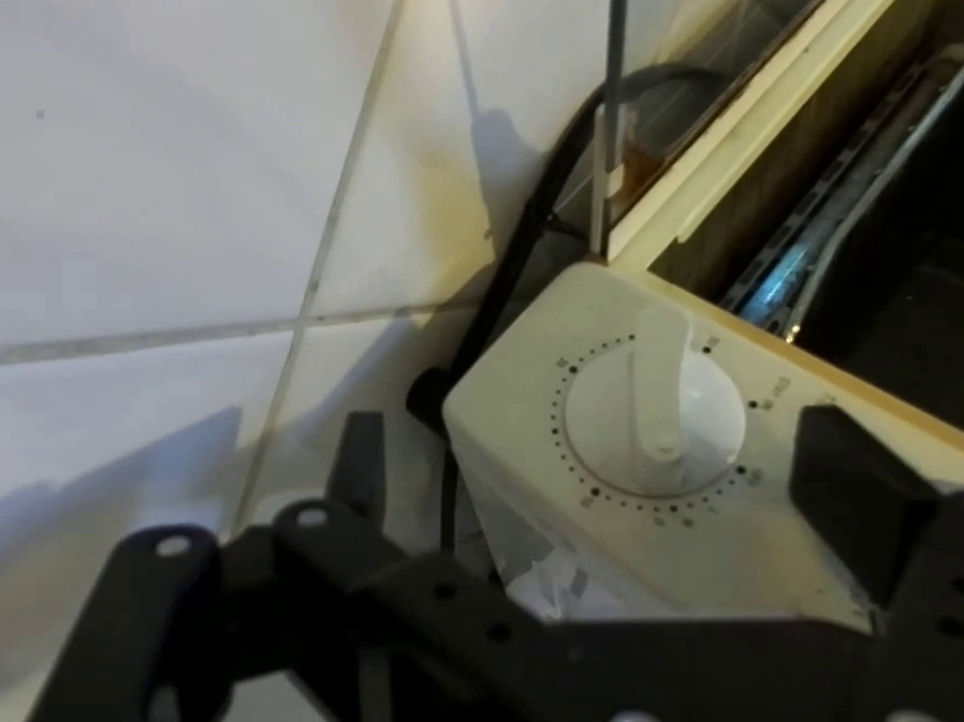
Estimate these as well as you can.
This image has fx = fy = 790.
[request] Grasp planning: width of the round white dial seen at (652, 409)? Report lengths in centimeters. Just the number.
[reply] 3.8
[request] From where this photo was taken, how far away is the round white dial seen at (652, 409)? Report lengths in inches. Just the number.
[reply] 6.9
